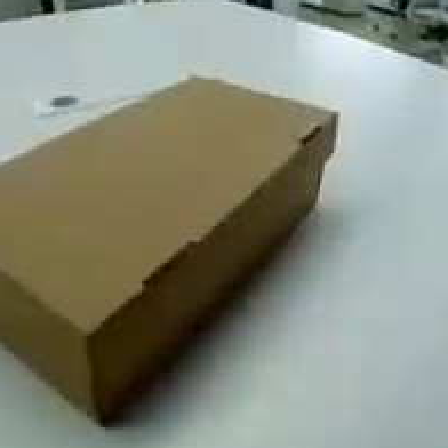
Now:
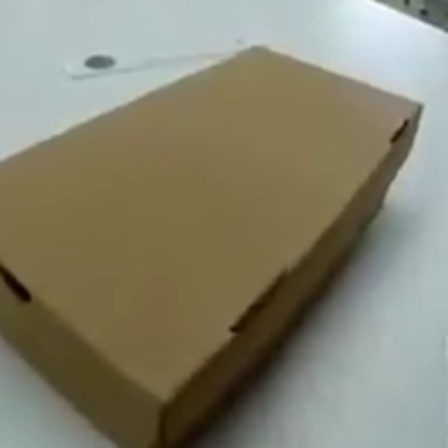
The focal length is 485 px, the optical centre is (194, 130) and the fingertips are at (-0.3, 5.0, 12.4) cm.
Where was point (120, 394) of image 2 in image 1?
[58, 338]
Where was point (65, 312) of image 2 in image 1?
[17, 274]
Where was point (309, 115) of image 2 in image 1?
[229, 127]
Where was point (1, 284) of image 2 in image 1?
out of view
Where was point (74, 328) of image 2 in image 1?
[22, 283]
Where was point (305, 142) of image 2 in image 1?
[222, 149]
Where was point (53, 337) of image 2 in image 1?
[11, 302]
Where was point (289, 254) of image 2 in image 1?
[198, 231]
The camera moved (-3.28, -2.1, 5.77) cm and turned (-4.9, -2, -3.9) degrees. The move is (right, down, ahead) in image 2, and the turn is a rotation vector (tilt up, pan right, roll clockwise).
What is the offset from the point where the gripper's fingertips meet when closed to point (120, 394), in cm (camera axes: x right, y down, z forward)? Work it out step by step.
Match in image 1: (58, 338)
Lens distortion: large, but it has little effect on this depth
With the camera's turn undone = (58, 338) rotated by (4.9, 2, 3.9) degrees = (68, 280)
Shift in y = 280 - 394 = -114 px
Pixels from centre = 280 - 130 = 150 px
Depth = (focal length * move down - pixels from centre * move ahead) / shift = (485 * (-2.1) - 150 * 5.77) / (-114) = (-1018.5 - 865.5) / (-114) = -1884 / (-114) = 16.5 cm
Right of the camera ≈ -2.9 cm
Down from the camera ≈ 10.1 cm
Offset = (right, down, depth) - fingertips = (-2.9, 10.1, 16.5) - (-0.3, 5.0, 12.4) = (-2.6, 5.1, 4.1) cm
Between the fingers? no
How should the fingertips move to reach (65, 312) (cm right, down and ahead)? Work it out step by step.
Match in image 1: (17, 274)
Lens distortion: large, but it has little effect on this depth
With the camera's turn undone = (17, 274) rotated by (4.9, 2, 3.9) degrees = (32, 217)
Shift in y = 217 - 312 = -95 px
Pixels from centre = 217 - 130 = 87 px
Depth = (focal length * move down - pixels from centre * move ahead) / shift = (485 * (-2.1) - 87 * 5.77) / (-95) = (-1018.5 - 501.99) / (-95) = -1520.49 / (-95) = 16.0 cm
Right of the camera ≈ -4.6 cm
Down from the camera ≈ 6.5 cm
Offset = (right, down, depth) - fingertips = (-4.6, 6.5, 16.0) - (-0.3, 5.0, 12.4) = (-4.3, 1.5, 3.6) cm
Between the fingers? no
